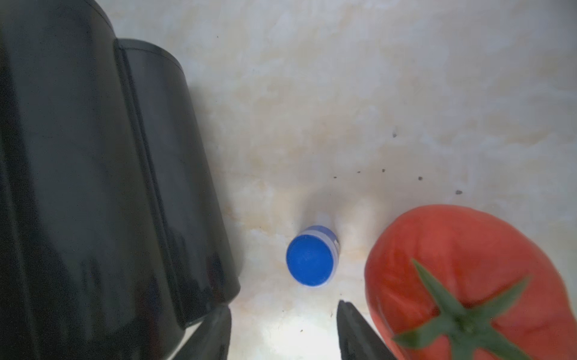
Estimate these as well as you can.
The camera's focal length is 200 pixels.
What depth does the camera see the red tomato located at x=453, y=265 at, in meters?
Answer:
0.087 meters.
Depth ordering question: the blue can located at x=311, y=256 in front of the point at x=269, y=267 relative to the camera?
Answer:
Yes.
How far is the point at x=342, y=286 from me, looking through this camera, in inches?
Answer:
6.2 inches.
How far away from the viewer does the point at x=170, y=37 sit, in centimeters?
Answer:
21.2 centimeters.
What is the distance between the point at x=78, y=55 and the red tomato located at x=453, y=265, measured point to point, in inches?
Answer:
7.7 inches.
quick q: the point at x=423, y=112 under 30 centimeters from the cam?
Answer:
Yes.
